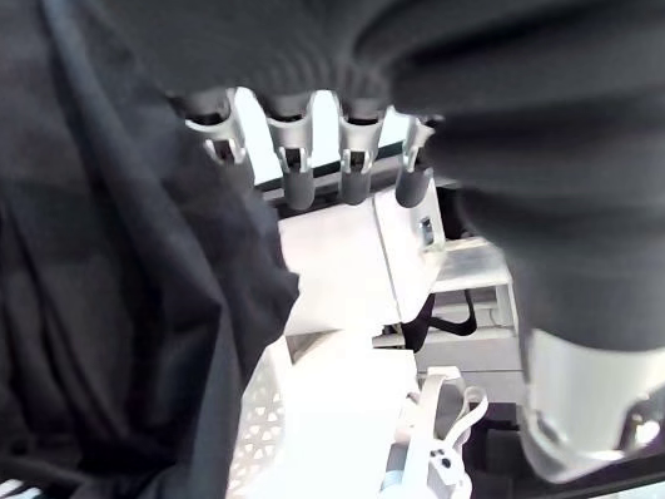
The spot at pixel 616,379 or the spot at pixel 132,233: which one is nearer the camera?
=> the spot at pixel 616,379
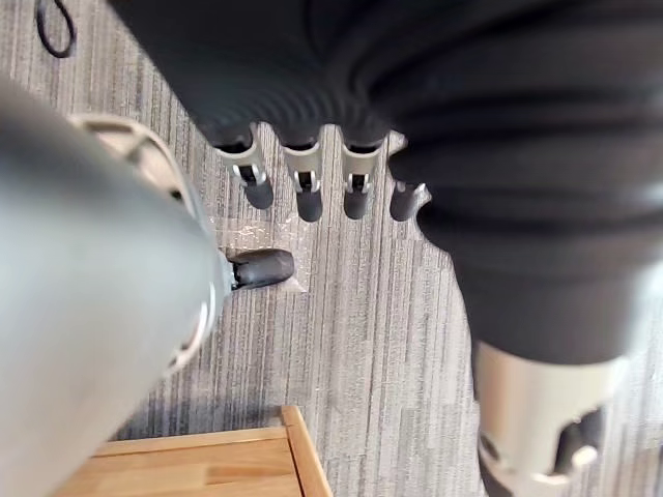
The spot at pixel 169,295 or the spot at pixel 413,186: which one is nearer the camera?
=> the spot at pixel 169,295
